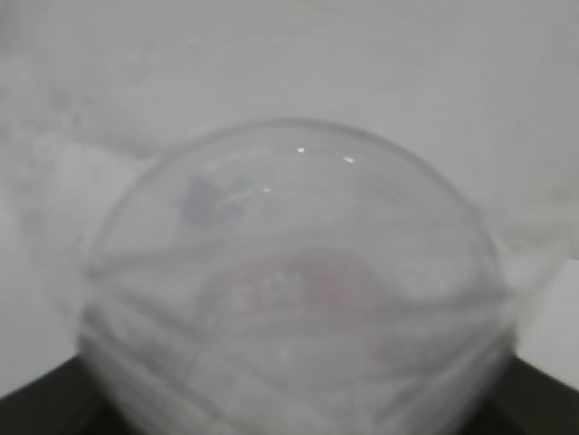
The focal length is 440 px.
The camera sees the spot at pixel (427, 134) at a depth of 31.1 cm.
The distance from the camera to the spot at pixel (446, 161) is 31.6 cm.
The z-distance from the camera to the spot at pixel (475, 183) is 31.8 cm.
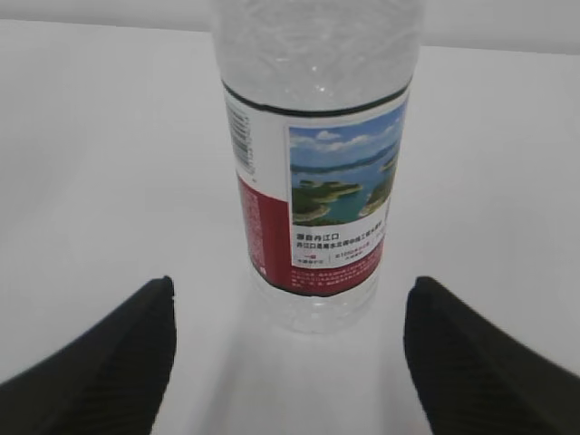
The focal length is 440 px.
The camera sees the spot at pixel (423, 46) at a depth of 42.6 cm.
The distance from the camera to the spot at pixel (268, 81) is 12.4 cm.
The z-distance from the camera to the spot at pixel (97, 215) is 27.6 cm.
